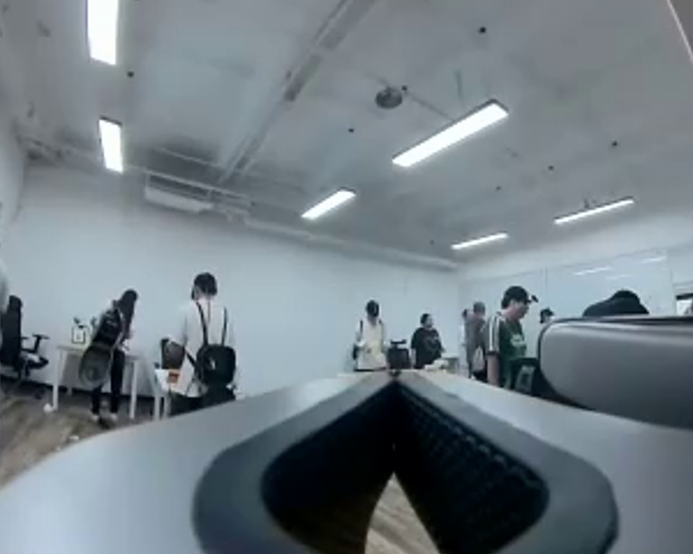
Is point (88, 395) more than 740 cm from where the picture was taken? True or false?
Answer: False
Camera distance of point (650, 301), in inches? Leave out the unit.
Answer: 153.2
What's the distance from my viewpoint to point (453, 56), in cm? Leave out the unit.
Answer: 243.0
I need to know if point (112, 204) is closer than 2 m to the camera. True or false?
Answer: False
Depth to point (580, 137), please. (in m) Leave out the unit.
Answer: 3.403
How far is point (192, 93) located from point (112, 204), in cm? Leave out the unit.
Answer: 208.5
